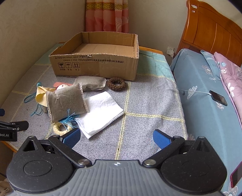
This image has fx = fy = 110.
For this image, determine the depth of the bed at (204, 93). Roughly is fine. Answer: about 52 centimetres
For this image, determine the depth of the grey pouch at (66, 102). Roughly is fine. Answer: about 21 centimetres
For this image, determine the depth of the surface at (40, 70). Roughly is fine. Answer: about 34 centimetres
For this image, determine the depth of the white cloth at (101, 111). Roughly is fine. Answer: about 24 centimetres
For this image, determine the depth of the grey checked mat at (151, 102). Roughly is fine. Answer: about 27 centimetres
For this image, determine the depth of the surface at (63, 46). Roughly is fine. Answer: about 31 centimetres
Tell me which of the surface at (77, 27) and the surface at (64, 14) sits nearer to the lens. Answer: the surface at (64, 14)
